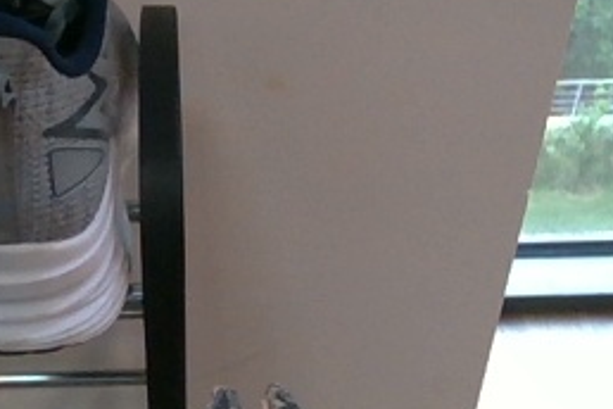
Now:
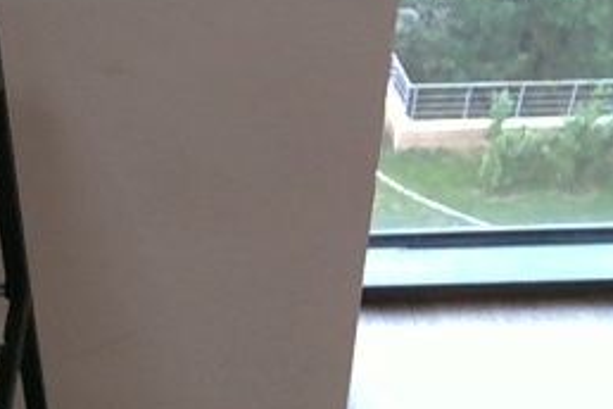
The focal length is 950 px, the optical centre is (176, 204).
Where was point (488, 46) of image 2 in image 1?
hidden
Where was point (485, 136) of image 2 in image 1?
hidden
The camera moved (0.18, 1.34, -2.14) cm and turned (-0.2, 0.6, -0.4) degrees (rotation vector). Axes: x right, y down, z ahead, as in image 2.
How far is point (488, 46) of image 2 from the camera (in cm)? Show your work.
In image 1: hidden, so can't triangulate
Depth by eye ~ 99.8 cm
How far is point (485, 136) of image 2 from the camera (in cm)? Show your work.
In image 1: hidden, so can't triangulate
Depth by eye ~ 106.7 cm
